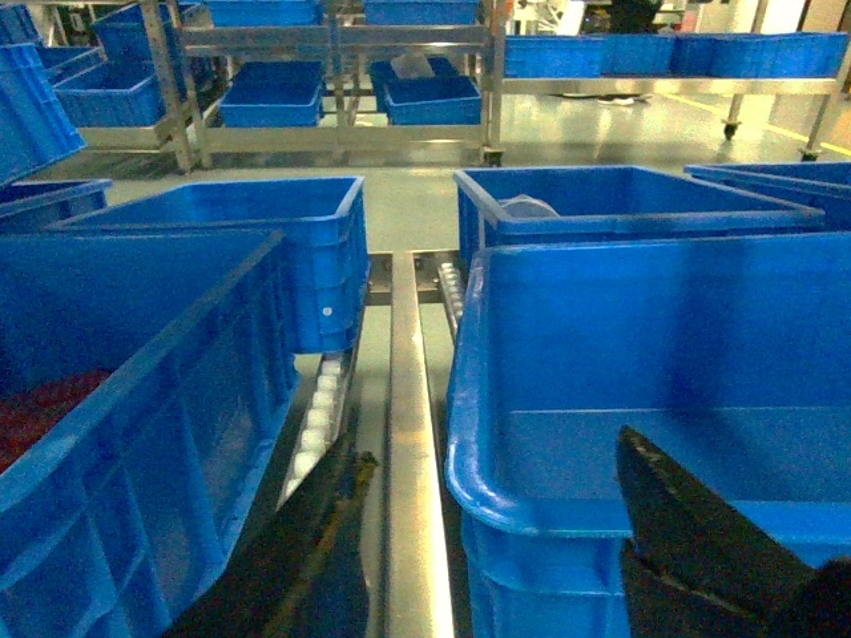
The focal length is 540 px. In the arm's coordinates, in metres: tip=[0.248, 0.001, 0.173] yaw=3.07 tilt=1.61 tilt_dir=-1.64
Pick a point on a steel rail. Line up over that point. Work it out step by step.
Steel rail: pixel (406, 440)
Where the gripper would land: below the picture
Error right in the picture ≈ -0.038 m
Error up in the picture ≈ 0.277 m
Picture right, in the arm's axes = (cos(yaw), sin(yaw)) = (cos(3.07), sin(3.07)) = (-0.997, 0.072)
Picture up, in the arm's axes = (-sin(yaw), cos(yaw)) = (-0.072, -0.997)
Move = error right × picture right + error up × picture up = -0.038 × (-0.997, 0.072) + 0.277 × (-0.072, -0.997) = (0.018, -0.279) m
Target = tip + move = (0.248, 0.001) + (0.018, -0.279) = (0.266, -0.278) m
Distance to move = √(0.018² + (-0.279)²) = 0.280 m
Lined up to begin with (within 0.02 m)? 0.280 ≥ 0.02, so no
